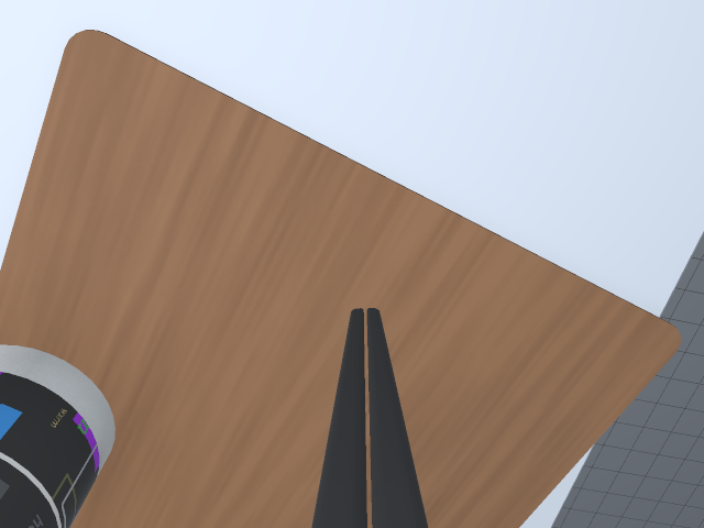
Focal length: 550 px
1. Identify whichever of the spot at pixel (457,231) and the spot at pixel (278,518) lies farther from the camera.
spot at pixel (278,518)
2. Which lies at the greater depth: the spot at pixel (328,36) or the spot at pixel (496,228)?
spot at pixel (496,228)
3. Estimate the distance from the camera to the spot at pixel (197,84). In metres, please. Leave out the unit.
0.159
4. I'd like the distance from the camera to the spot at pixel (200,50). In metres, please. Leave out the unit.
0.156
